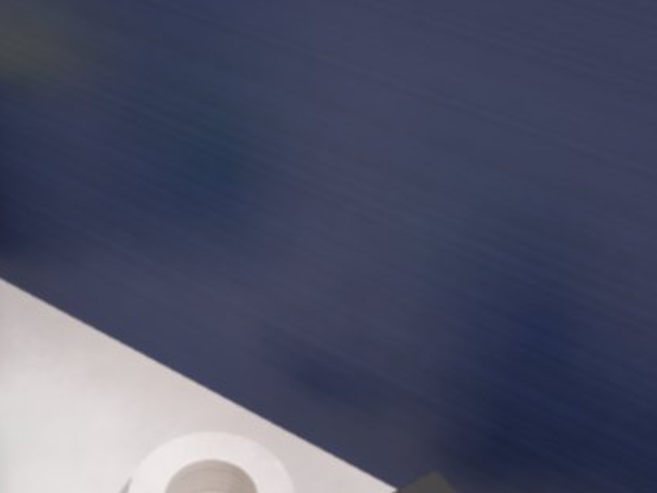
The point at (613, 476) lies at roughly 34 centimetres from the camera.
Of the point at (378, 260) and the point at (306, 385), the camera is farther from the point at (306, 385).
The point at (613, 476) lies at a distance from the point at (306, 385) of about 11 centimetres.
